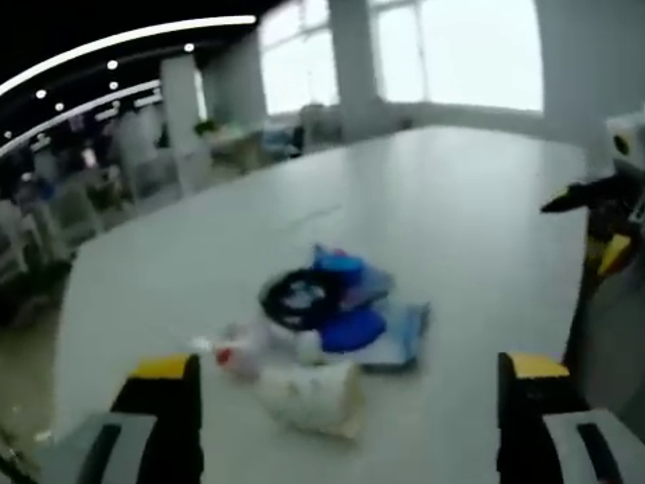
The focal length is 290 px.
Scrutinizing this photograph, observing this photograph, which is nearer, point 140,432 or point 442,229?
point 140,432

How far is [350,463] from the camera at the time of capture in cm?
19.4

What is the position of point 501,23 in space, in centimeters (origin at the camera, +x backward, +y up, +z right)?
(-150.5, 185.7, 146.7)

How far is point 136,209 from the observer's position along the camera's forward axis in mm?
1894

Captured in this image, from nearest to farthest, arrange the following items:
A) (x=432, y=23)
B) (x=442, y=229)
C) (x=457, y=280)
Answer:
(x=457, y=280)
(x=442, y=229)
(x=432, y=23)

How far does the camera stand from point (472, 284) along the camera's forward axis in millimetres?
379

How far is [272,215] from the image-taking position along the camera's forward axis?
72.4cm

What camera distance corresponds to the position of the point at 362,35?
258.3 centimetres

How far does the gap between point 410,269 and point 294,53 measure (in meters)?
4.190

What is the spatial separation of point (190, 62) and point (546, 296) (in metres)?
6.300

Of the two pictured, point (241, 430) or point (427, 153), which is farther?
point (427, 153)

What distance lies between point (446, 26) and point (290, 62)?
2476 millimetres

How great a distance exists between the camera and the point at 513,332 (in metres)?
0.281

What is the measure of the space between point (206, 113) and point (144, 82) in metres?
1.747

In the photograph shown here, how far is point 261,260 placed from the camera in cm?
53.3

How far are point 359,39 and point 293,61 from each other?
1.326m

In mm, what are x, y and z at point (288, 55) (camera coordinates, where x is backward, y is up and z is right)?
(-3613, 2780, -568)

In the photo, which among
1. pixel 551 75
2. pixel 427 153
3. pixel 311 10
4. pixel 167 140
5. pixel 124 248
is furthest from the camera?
pixel 167 140

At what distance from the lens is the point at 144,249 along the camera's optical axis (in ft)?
2.168

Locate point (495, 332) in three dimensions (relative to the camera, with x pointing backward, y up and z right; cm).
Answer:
(-29.0, -11.3, 20.9)

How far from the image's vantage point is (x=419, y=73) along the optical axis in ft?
7.733

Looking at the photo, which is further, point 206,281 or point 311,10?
point 311,10

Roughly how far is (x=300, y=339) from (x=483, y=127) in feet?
8.577
